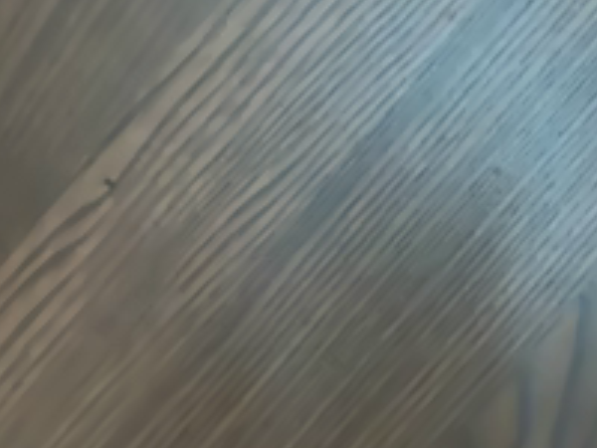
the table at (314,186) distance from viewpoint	34.3cm
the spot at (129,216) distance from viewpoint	35.5cm
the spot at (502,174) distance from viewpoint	33.1cm
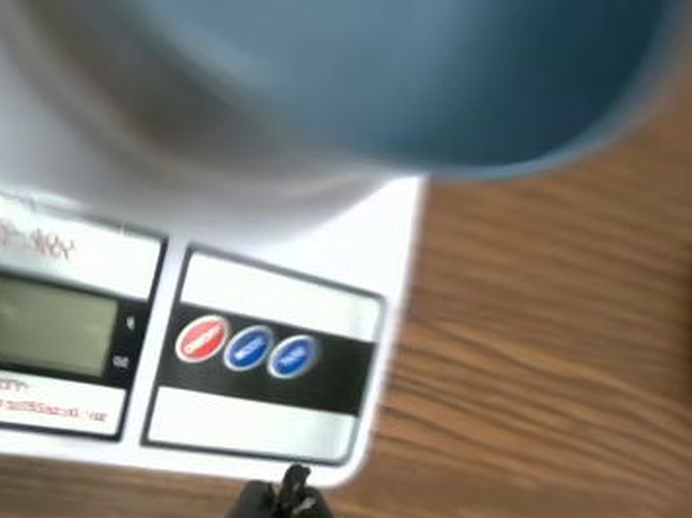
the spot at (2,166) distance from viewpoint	14.5cm
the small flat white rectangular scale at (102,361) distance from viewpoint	15.8cm
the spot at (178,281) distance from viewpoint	16.8cm
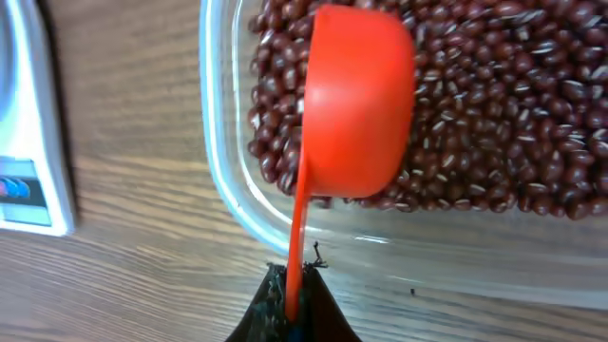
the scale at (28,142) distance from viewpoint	22.1cm
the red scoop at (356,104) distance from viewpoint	8.3cm
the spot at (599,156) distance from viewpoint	10.2cm
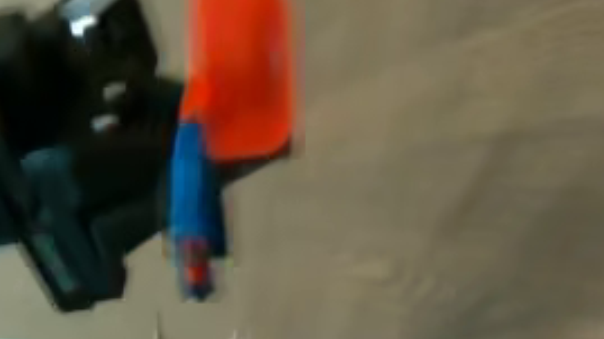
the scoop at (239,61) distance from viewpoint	22.3cm
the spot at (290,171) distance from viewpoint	85.8cm
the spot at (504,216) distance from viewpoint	38.7cm
